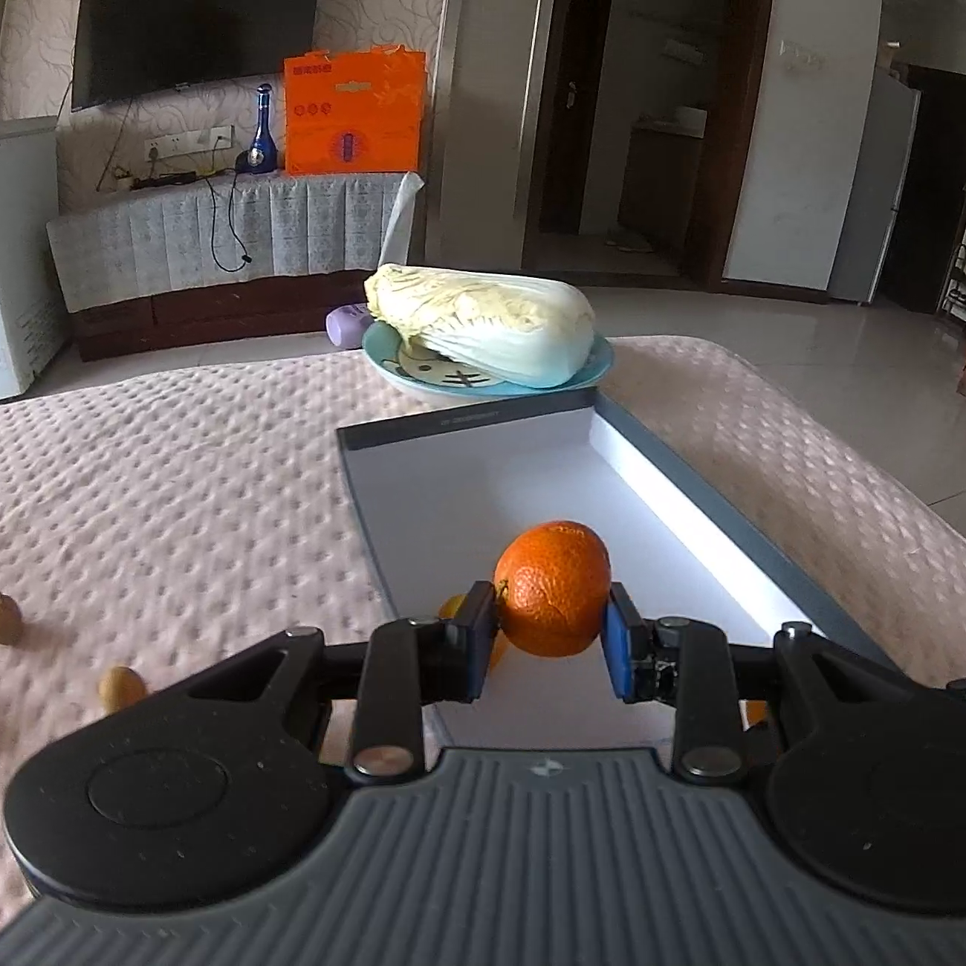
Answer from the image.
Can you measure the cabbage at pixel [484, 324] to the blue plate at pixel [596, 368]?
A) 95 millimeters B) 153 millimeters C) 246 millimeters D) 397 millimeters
A
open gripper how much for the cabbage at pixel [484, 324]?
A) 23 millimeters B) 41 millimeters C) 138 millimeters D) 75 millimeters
D
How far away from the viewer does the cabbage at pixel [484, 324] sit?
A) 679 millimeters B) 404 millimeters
B
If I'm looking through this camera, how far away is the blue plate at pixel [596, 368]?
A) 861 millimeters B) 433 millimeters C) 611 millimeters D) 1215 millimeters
B
